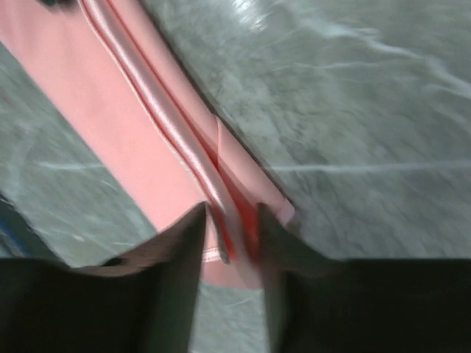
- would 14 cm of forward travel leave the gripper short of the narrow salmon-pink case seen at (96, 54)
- nope
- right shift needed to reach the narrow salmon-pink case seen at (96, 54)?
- nope
